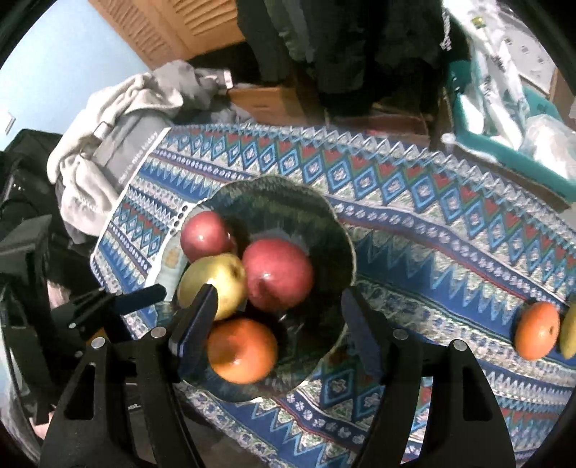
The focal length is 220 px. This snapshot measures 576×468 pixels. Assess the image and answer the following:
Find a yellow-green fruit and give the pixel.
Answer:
(568, 334)

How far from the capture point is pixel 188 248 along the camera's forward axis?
9.16 inches

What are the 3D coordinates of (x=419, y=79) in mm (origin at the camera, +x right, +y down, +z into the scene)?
(311, -339, 329)

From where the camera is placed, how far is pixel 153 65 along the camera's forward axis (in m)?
0.719

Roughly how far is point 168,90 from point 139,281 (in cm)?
53.7

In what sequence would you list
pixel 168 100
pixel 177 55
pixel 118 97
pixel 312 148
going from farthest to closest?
pixel 177 55
pixel 168 100
pixel 118 97
pixel 312 148

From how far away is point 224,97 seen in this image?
76.2 centimetres

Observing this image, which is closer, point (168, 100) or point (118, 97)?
point (118, 97)

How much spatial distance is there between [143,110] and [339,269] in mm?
565

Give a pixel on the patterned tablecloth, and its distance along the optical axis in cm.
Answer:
(432, 233), 17.9 cm

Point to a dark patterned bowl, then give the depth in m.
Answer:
[277, 187], 0.260 m

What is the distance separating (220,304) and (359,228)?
158mm

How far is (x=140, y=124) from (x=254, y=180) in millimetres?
418

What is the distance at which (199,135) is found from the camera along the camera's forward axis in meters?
0.392

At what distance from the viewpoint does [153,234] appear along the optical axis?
0.365 meters

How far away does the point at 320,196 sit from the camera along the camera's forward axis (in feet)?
0.671

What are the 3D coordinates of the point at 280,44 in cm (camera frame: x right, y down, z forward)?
(0.4, -43.1, 37.4)

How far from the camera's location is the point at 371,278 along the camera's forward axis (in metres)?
0.192

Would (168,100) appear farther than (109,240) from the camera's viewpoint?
Yes

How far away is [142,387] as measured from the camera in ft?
0.143
